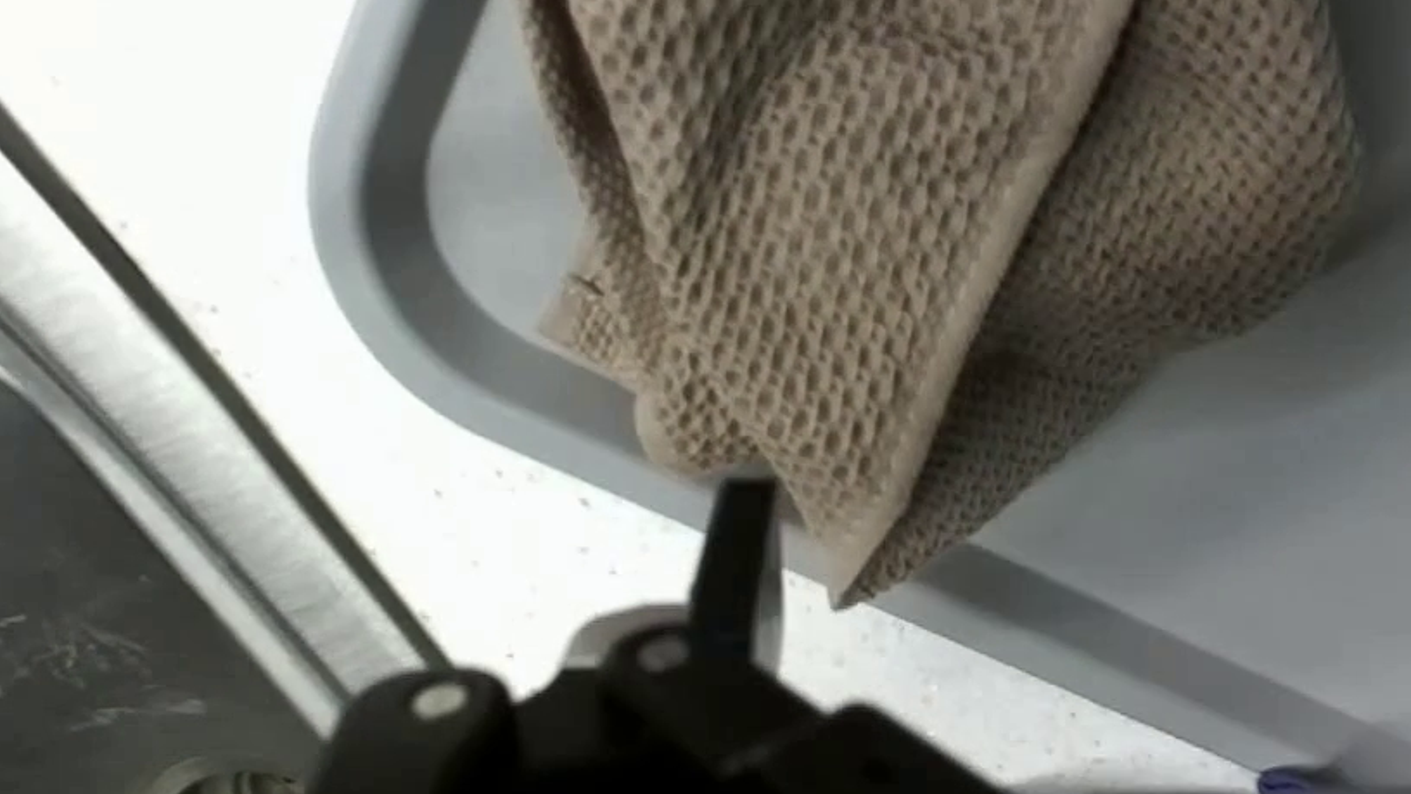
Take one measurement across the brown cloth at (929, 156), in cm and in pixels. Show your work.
Real size ≈ 13.7 cm
Edge pixels: (580, 199), (1346, 105)
Apparent size = sqrt((1346 - 580)^2 + (199 - 105)^2) = 772 px
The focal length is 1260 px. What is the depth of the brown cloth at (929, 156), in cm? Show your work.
Distance = focal length * real size / apparent size = 1260 * 13.7 / 772 = 22.4 cm
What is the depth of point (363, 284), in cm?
27.3
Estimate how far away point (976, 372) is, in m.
0.255
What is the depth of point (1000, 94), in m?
0.215
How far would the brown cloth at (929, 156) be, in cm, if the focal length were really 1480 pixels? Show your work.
Distance = focal length * real size / apparent size = 1480 * 13.7 / 772 = 26.3 cm
